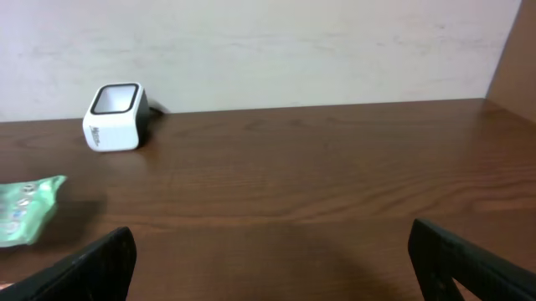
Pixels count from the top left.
(1) Going 0.74 m along the direction the fingers point: short of the white barcode scanner still?
Solution: No
(2) The white barcode scanner sideways from the fingers: how far? No need to be exact. Answer in a sentence.
Solution: The arm's lateral step to align the jaws with the white barcode scanner is 0.24 m to the left.
(3) How far must the fingertips go to be at the snack packet? No need to be exact. Answer in a sentence.
Solution: The distance separating the snack packet from the fingertips is 0.29 m.
